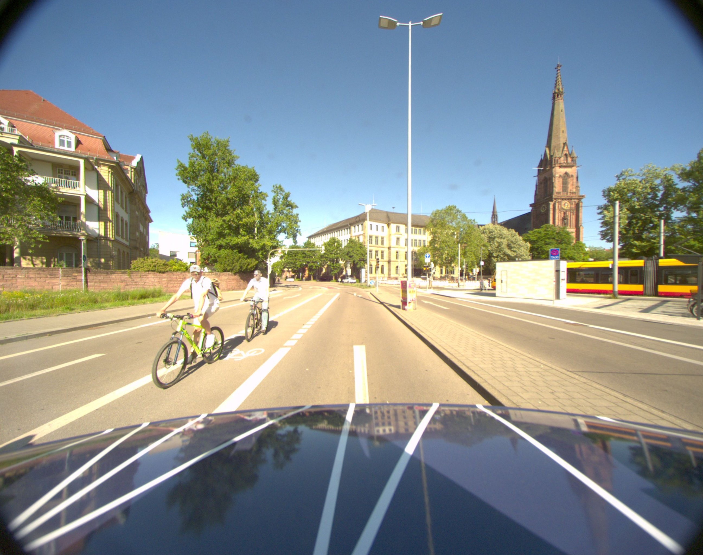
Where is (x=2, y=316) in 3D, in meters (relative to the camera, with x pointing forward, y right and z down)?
(9.82, -13.96, 1.46)

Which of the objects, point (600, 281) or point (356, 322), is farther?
point (600, 281)

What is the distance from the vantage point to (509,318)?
10243mm

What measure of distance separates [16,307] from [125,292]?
735cm

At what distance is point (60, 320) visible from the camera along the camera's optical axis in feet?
32.5

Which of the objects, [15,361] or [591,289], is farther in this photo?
[591,289]

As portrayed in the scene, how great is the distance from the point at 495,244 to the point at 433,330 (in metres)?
68.5

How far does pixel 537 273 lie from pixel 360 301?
12696 millimetres

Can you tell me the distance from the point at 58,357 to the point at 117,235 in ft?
118

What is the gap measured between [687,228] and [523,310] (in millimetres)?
45231

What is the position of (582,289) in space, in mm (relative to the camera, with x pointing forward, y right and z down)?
(23872, 22255, 921)

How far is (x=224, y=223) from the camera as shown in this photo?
3049 cm

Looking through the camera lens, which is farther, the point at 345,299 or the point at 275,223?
the point at 275,223

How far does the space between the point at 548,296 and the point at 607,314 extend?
236 inches

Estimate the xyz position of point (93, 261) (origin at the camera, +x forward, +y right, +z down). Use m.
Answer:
(28.76, -30.21, -2.24)

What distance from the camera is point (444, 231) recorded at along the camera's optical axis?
64001 mm

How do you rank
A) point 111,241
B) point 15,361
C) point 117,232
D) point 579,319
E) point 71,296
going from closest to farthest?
point 15,361 → point 579,319 → point 71,296 → point 111,241 → point 117,232

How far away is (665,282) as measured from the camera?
21.5 meters

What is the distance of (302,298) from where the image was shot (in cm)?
2128

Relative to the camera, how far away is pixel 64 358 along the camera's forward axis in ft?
18.6

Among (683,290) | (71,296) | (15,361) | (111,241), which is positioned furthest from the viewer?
(111,241)

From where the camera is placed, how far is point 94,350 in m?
6.31

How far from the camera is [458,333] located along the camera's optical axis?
260 inches
